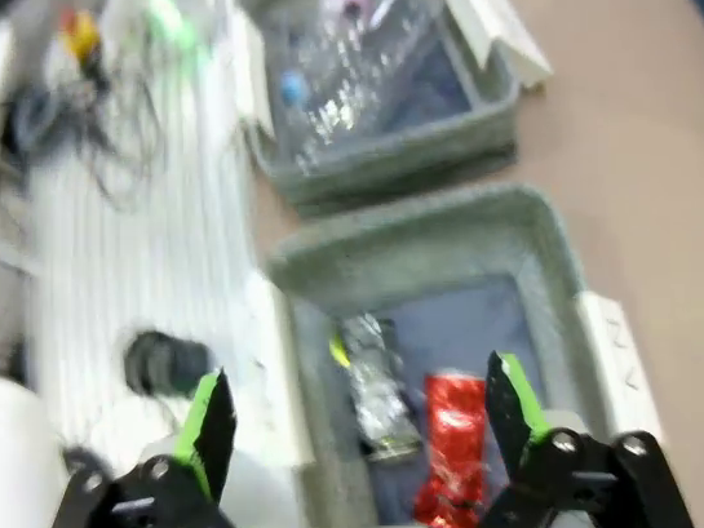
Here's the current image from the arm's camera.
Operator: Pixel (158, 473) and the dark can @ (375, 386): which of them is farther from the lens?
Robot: the dark can @ (375, 386)
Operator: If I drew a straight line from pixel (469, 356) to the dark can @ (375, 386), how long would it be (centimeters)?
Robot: 8.3 cm
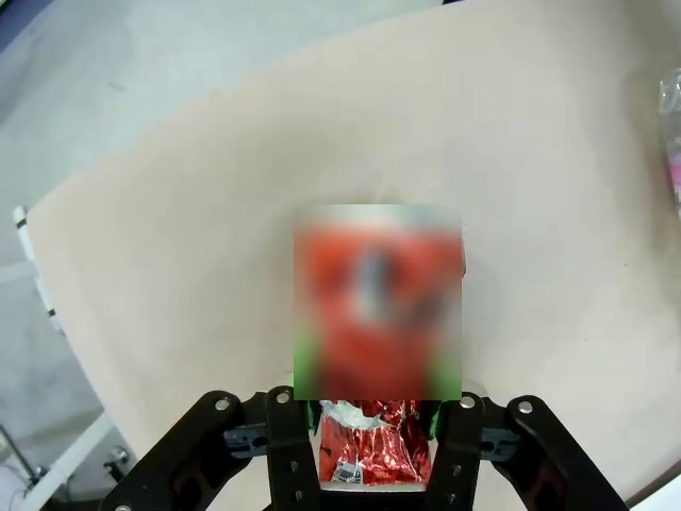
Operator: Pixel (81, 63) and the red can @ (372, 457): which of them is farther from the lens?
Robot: pixel (81, 63)
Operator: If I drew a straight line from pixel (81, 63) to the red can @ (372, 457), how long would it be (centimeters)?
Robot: 138.1 cm
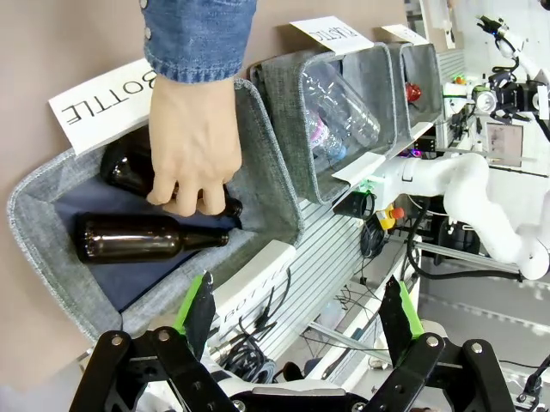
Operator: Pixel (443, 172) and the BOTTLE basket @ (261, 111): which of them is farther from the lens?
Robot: pixel (443, 172)
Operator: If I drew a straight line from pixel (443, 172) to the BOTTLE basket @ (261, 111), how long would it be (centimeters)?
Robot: 67.4 cm
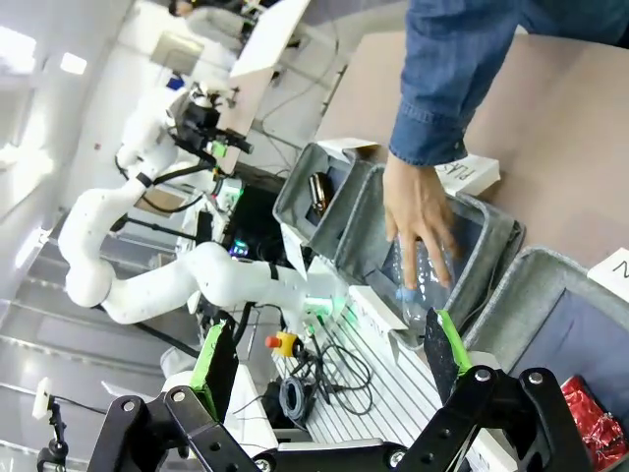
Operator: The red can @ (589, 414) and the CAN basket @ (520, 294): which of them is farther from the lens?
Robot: the CAN basket
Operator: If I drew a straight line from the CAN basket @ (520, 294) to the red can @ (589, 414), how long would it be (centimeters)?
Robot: 17.5 cm
